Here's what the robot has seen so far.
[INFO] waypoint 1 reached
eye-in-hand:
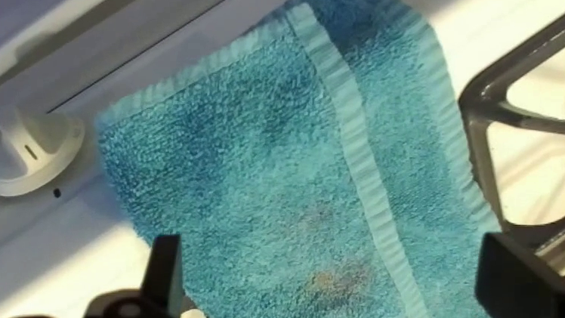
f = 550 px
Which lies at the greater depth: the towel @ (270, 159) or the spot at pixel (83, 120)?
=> The spot at pixel (83, 120) lies farther out.
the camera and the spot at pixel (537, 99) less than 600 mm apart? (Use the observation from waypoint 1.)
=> Yes
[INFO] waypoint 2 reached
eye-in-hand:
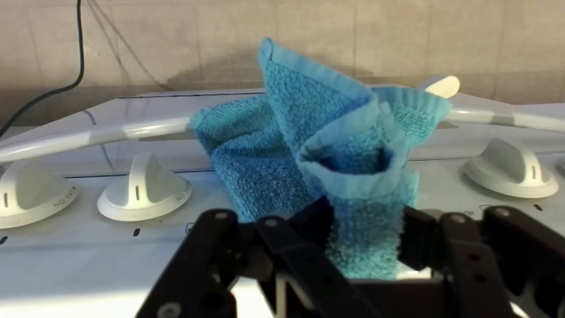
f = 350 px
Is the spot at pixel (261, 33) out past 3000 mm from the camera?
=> No
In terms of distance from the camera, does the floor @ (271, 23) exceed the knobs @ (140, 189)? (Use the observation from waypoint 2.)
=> Yes
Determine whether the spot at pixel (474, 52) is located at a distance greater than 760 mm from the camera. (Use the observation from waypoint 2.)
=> Yes
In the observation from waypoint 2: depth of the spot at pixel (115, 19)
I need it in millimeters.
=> I'd say 1014 mm.
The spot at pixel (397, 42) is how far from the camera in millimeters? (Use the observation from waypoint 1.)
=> Roughly 261 mm.
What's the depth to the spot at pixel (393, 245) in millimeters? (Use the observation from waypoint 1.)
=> I'd say 294 mm.
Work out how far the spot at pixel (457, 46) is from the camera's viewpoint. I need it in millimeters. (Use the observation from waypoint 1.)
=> Around 287 mm.
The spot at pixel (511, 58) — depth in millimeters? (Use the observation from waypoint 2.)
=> That's 1085 mm.
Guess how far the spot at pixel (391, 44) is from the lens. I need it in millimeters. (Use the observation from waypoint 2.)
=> I'd say 1063 mm.
